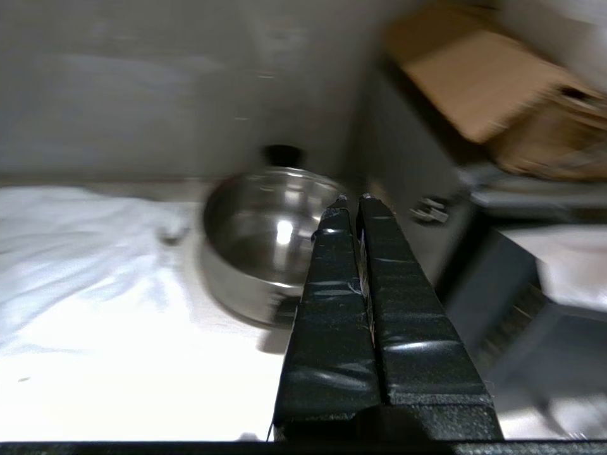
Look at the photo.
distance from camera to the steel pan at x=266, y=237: 26 in
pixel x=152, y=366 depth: 20 in
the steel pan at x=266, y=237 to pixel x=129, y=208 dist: 9 in
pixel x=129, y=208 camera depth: 26 in
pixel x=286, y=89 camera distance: 26 in
